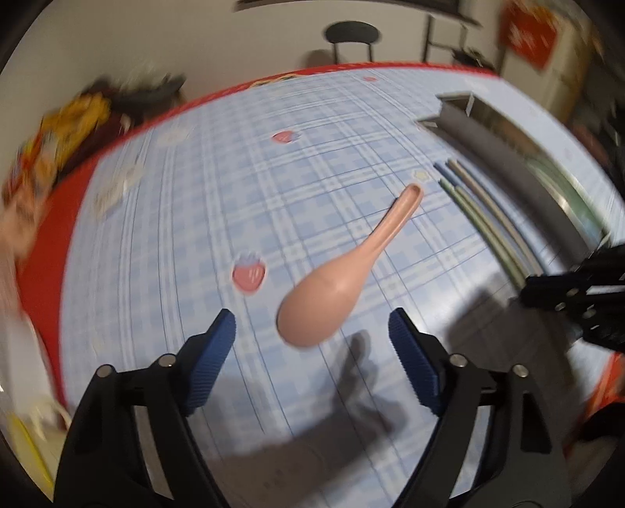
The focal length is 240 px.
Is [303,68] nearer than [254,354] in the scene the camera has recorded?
No

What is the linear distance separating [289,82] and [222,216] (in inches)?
11.34

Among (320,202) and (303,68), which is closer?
(320,202)

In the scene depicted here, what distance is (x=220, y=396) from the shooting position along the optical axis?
120 millimetres

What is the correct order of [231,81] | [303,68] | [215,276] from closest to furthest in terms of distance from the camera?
[215,276] → [231,81] → [303,68]

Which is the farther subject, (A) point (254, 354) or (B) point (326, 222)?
(B) point (326, 222)

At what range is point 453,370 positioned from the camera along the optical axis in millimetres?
63

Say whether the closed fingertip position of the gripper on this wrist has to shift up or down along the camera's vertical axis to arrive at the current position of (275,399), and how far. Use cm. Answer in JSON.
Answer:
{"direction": "down", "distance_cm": 5.2}

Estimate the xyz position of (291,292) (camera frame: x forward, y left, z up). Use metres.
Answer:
(0.142, 0.013, -0.025)

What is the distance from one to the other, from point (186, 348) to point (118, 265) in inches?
6.56

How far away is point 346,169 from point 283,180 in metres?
0.06

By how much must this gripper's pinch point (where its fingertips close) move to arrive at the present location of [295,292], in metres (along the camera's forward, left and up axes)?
(0.008, 0.009, 0.010)

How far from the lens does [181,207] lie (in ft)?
0.65

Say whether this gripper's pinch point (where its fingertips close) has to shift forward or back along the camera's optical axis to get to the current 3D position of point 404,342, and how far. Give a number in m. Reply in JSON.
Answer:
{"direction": "back", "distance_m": 0.039}

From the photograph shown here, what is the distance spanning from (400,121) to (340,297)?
0.24 metres

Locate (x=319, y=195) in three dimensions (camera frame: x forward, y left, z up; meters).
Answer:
(0.192, -0.006, 0.045)

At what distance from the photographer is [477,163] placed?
0.21 metres

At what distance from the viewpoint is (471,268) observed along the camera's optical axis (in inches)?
5.98

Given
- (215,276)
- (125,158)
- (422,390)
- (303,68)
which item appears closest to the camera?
(422,390)

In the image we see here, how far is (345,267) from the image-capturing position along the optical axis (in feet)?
0.47

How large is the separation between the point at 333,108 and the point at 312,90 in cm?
7.2

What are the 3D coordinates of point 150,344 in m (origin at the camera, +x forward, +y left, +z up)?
(0.137, 0.118, -0.068)

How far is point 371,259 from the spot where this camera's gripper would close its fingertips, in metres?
0.05

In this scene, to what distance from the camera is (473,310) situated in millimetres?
136

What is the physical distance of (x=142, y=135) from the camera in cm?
29.3

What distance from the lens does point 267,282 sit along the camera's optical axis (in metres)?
0.16

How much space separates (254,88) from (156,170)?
216 mm
